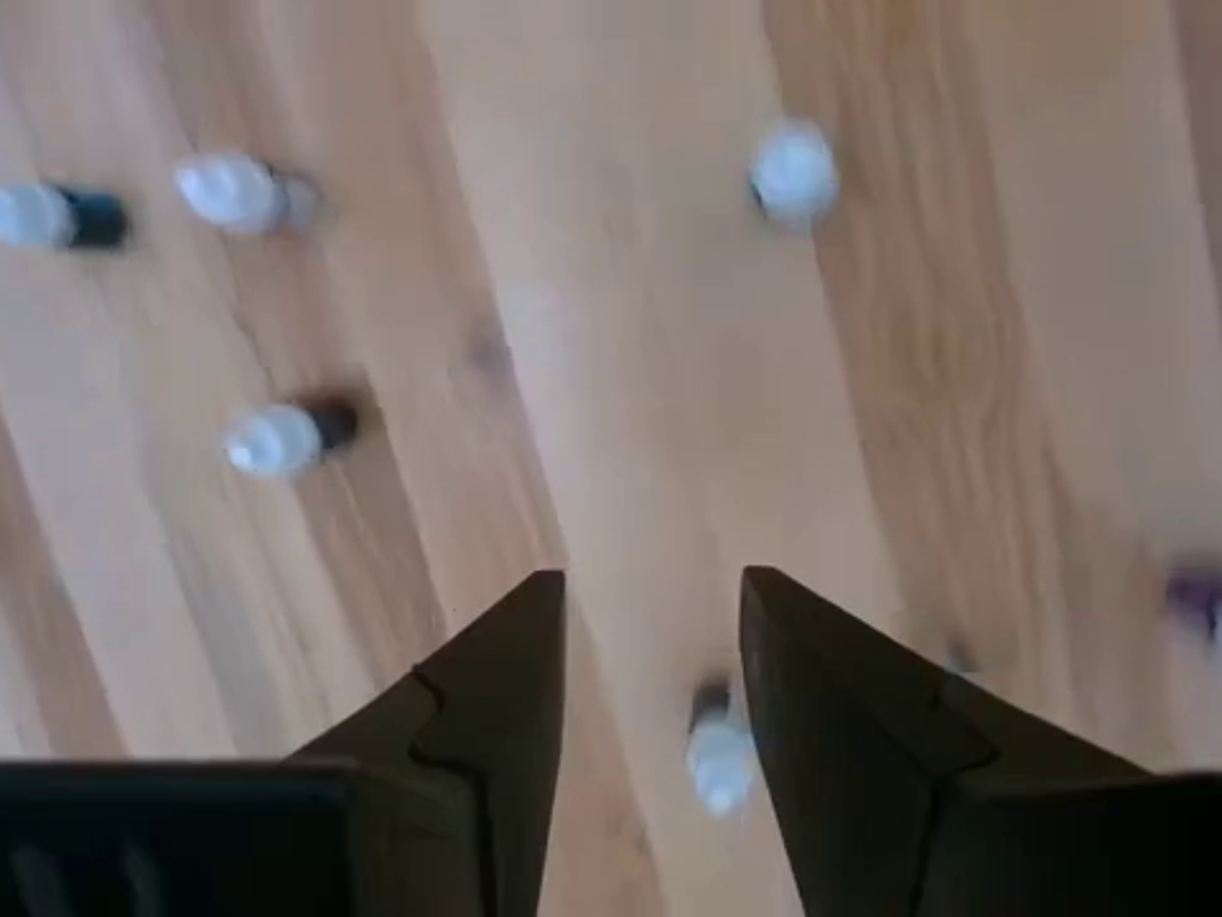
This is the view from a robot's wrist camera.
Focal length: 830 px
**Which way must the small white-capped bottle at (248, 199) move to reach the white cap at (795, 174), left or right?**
Right

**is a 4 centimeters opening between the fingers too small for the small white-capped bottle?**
No

